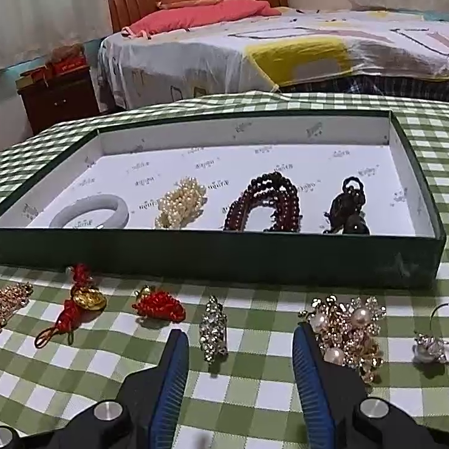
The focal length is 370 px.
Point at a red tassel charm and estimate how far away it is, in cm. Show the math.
Position in the image: (157, 304)
Endpoints: (137, 300), (184, 309)
Size in pixels = √((184 - 137)² + (309 - 300)²) = 48 px
Actual size ≈ 2.6 cm
Distance from the camera = focal length · actual size / size in pixels = 370 · 2.6 / 48 = 20.0 cm
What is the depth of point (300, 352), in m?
0.111
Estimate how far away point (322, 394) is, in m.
0.085
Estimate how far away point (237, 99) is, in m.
0.555
